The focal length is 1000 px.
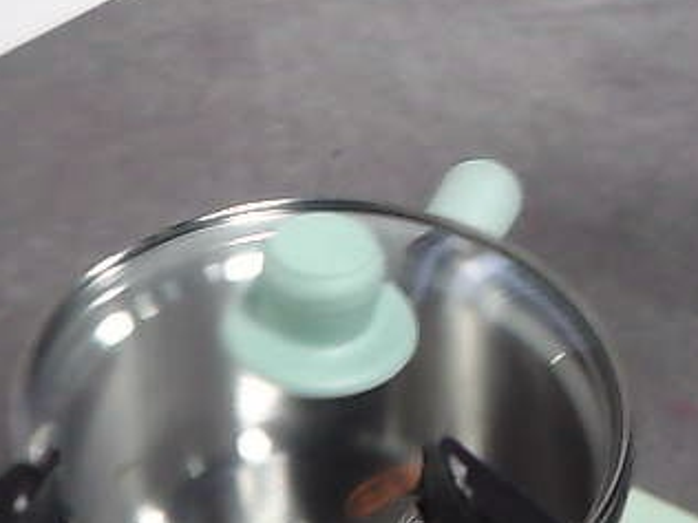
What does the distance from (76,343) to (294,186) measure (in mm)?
330

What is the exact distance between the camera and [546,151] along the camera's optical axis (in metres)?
0.629

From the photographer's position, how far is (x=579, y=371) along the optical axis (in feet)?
0.942

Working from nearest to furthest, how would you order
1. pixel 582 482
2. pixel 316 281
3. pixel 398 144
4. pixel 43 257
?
pixel 316 281 → pixel 582 482 → pixel 43 257 → pixel 398 144

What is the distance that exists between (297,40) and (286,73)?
53mm

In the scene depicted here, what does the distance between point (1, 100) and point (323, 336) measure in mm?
502

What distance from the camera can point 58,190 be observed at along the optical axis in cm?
58.6

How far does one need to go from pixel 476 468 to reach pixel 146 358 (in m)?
0.198

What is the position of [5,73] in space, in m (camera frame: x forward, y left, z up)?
(0.700, 0.247, 0.135)

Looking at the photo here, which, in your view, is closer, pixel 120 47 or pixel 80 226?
pixel 80 226

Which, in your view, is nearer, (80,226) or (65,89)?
(80,226)

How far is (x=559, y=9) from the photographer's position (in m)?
0.789

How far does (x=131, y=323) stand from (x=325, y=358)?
0.234ft

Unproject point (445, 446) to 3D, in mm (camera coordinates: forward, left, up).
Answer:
(121, -11, -22)

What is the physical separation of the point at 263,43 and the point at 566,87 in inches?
8.63

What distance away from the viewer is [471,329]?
0.314 m

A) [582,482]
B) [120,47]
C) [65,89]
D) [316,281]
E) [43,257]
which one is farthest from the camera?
[120,47]

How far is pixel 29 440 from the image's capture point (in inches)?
9.87

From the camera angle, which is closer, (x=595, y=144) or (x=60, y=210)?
(x=60, y=210)

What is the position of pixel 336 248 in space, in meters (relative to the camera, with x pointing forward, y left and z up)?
(0.246, 0.003, 0.003)

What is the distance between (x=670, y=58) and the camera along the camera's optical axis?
726mm

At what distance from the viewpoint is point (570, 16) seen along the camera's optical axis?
778 millimetres

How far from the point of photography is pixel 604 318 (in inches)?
20.05
